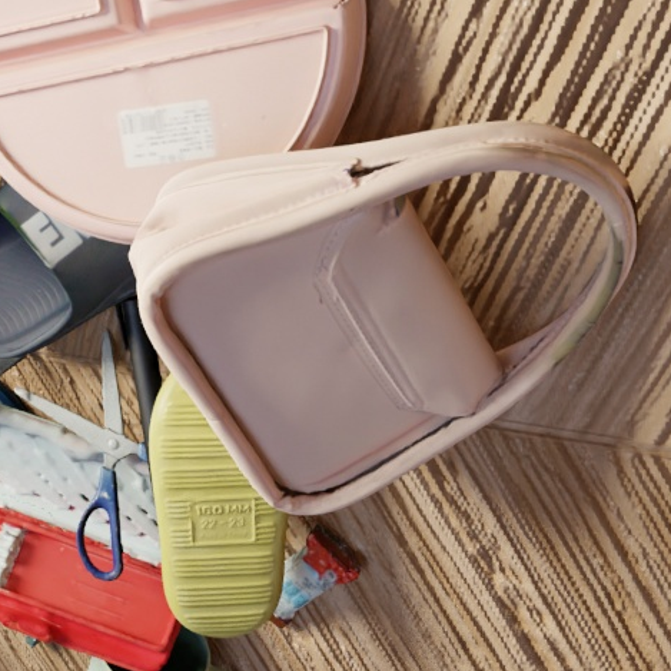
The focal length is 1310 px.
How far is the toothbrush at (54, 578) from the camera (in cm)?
103.3
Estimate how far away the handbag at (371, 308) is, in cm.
65.6
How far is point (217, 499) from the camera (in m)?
0.784
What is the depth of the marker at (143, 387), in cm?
85.0
